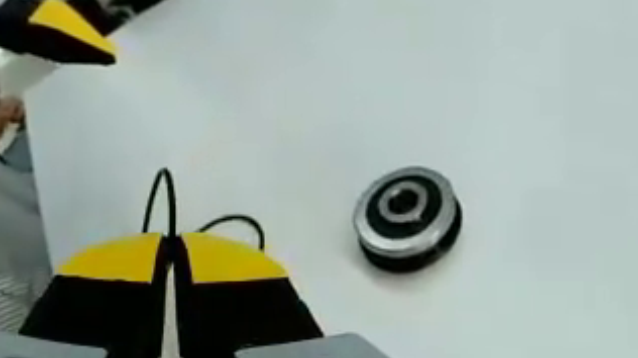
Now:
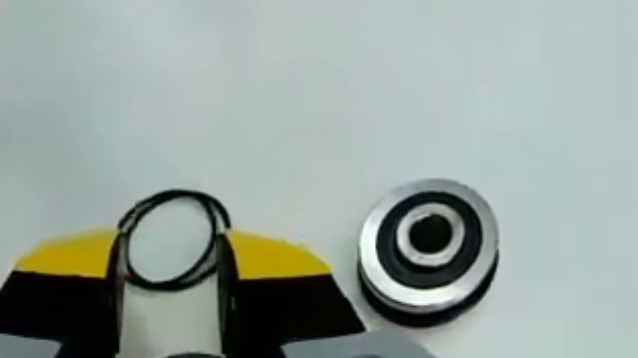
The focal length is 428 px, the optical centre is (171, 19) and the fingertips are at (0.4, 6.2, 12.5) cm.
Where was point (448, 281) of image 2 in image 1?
[421, 229]
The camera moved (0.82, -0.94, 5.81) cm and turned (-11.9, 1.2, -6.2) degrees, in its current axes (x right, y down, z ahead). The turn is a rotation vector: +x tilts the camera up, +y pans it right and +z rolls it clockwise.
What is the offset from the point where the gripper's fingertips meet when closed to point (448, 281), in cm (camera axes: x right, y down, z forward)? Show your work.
In image 1: (421, 229)
Lens distortion: too large to triangulate
Estimated depth ≈ 7.6 cm
Right of the camera ≈ 7.0 cm
Down from the camera ≈ 6.6 cm
From the fingertips = (right, down, depth) − fingertips = (7.0, 6.6, 7.6) − (0.4, 6.2, 12.5) = (6.6, 0.4, -4.9) cm
If I closed now, would that point be between the fingertips? no
